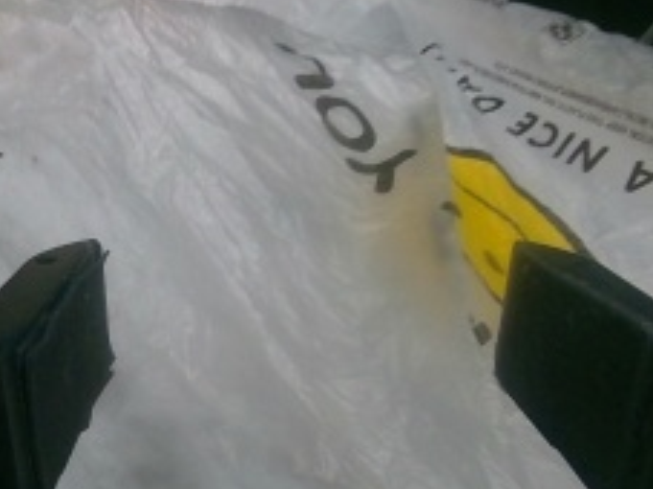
depth at the spot at pixel column 435, row 455	200 millimetres
direct distance the spot at pixel column 257, row 128–the spot at pixel column 435, row 455	159 millimetres
camera depth of the spot at pixel column 148, row 202	230 millimetres
the spot at pixel column 283, row 104 distance from viewpoint	274 millimetres
the spot at pixel column 33, row 84 depth from viewpoint	254 millimetres
depth to the spot at pixel column 257, row 128	282 millimetres
camera-to-spot at pixel column 651, row 214 distance	283 millimetres
